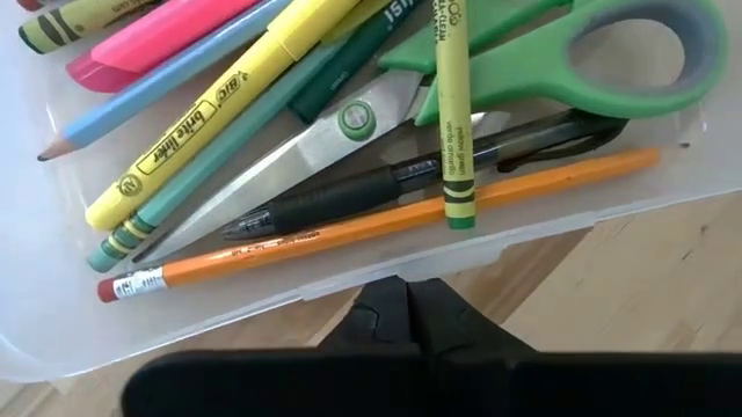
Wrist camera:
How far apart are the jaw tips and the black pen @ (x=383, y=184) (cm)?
2.8 cm
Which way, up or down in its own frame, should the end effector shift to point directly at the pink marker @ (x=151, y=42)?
up
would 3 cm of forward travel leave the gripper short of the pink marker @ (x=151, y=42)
no
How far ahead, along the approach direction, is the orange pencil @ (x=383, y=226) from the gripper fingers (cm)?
0.6 cm
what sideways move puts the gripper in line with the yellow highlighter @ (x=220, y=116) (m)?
left: 0.053 m
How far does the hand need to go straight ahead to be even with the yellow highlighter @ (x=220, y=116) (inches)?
0.4 in
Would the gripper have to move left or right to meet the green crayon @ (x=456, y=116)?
right
